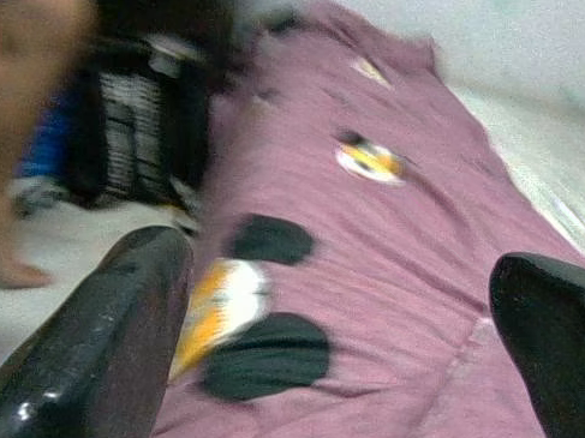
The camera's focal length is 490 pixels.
the spot at pixel (302, 285) depth from viewpoint: 0.429 meters.
nearer of the spot at pixel (445, 149) and the spot at pixel (320, 301): The spot at pixel (320, 301).
the spot at pixel (431, 193) ↔ the spot at pixel (302, 285) distance: 0.294 meters.
farther from viewpoint the spot at pixel (118, 45) vs the spot at pixel (40, 118): The spot at pixel (118, 45).
the spot at pixel (431, 193) vs the spot at pixel (382, 295) nearer: The spot at pixel (382, 295).
